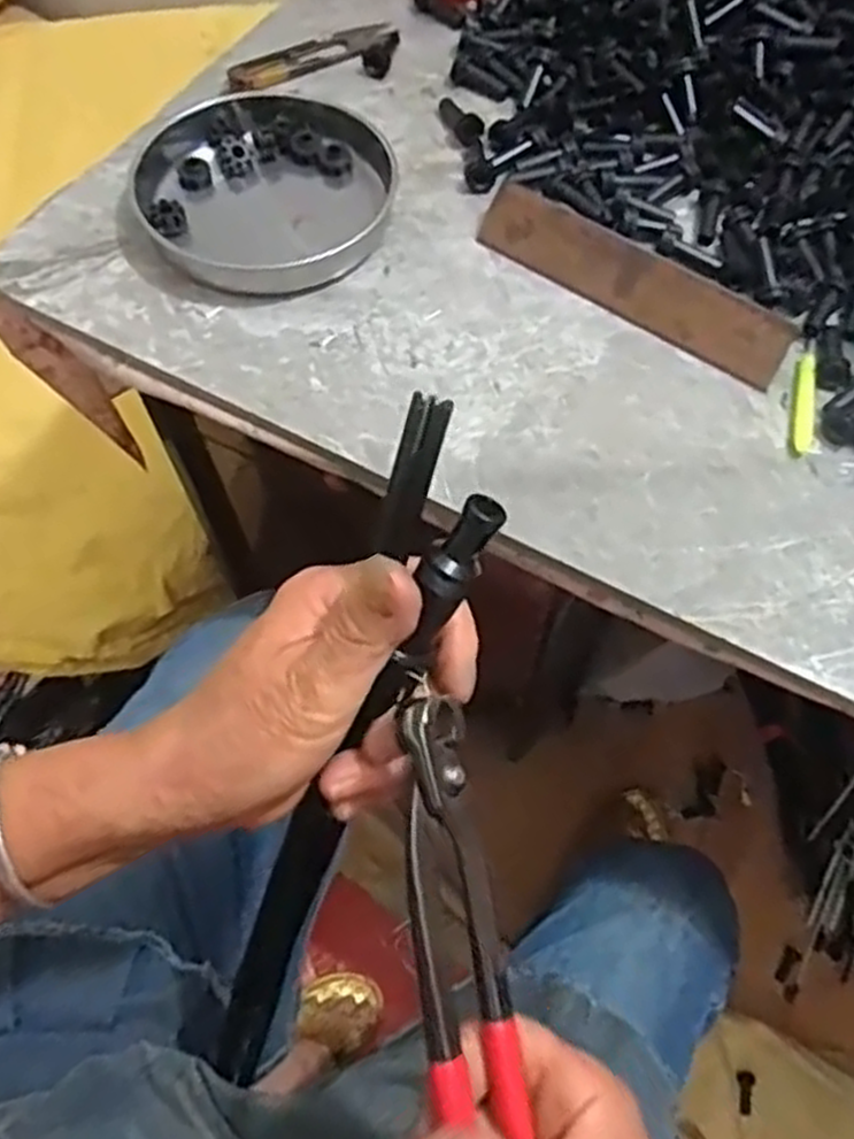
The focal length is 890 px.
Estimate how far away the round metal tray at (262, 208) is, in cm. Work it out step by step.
Opposite edges: (129, 195), (395, 195)
Real span ≈ 14.9 cm
Span in pixels = 395 - 129 = 266 px
Depth = focal length · real span / span in pixels = 890 · 14.9 / 266 = 49.9 cm
